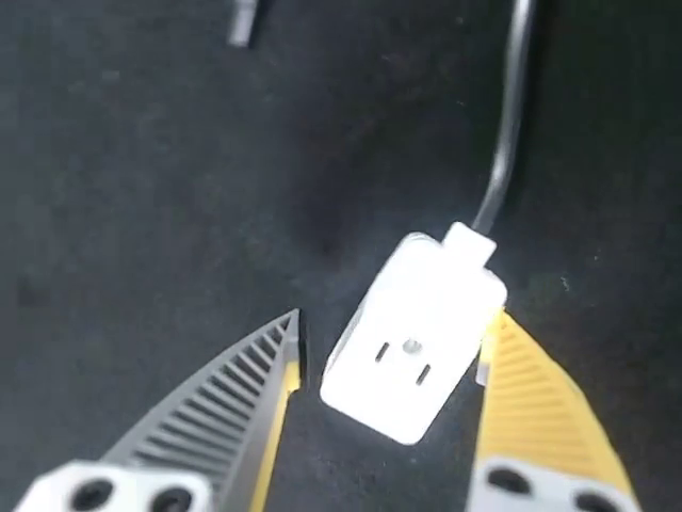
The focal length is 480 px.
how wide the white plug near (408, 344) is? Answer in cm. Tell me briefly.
A grasp on the white plug near (408, 344) requires a jaw opening of about 3.0 cm.

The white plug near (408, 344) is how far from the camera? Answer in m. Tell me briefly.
Along the camera's viewing axis, the white plug near (408, 344) is 0.117 m out.

